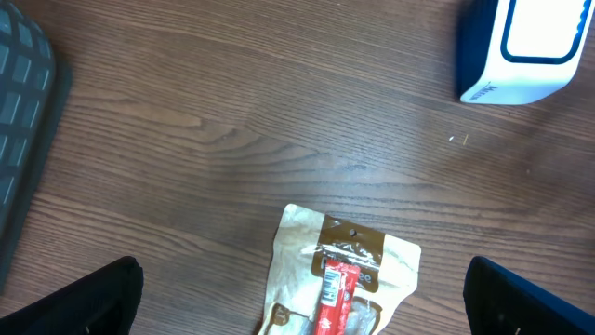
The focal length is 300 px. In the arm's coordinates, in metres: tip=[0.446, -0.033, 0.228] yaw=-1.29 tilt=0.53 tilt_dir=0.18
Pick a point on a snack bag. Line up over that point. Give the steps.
Snack bag: pixel (323, 245)
Spot straight below the gripper: (285, 214)
Gap right in the picture: about 0.038 m
Gap up in the picture: about -0.030 m
Picture right, in the arm's axes = (cos(yaw), sin(yaw)) = (cos(-1.29), sin(-1.29)) = (0.277, -0.961)
Picture up, in the arm's axes = (-sin(yaw), cos(yaw)) = (0.961, 0.277)
Move = gap right * picture right + gap up * picture up = 0.038 * (0.277, -0.961) + (-0.030) * (0.961, 0.277) = (-0.018, -0.045) m
New position = tip + move = (0.446, -0.033) + (-0.018, -0.045) = (0.428, -0.078) m
Length of the move = sqrt((-0.018)^2 + (-0.045)^2) = 0.048 m
Already lined up (within 0.02 m)? 0.048 >= 0.02, so no
